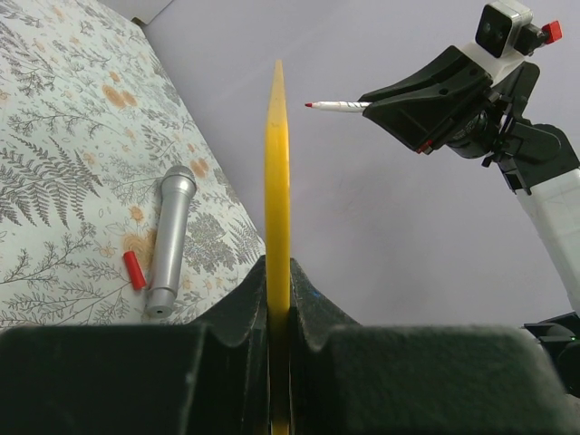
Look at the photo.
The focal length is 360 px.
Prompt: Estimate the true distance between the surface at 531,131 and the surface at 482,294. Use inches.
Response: About 15.8 in, straight-line.

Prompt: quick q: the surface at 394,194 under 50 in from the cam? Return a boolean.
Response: true

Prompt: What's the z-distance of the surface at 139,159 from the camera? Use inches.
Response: About 19.5 in.

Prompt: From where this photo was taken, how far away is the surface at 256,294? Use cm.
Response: Maybe 9.8 cm.

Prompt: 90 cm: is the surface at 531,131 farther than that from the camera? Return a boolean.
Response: false

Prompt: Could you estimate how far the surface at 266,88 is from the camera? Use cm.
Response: Maybe 75.0 cm.

